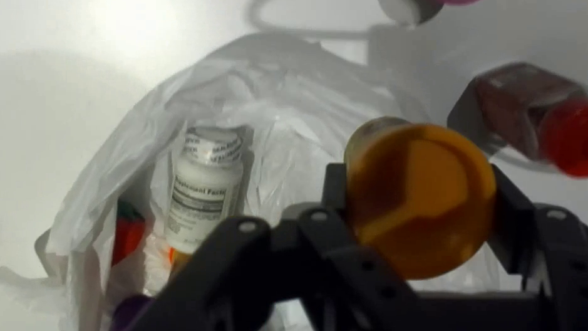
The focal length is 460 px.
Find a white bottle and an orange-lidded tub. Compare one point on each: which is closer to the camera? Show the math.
White bottle: at (204, 190), depth ≈ 30.7 cm
Orange-lidded tub: at (426, 200), depth ≈ 14.5 cm
Comparison: 14.5 < 30.7
Closer to the camera: orange-lidded tub
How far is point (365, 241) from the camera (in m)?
0.14
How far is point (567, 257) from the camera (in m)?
0.10
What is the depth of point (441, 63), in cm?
34.4
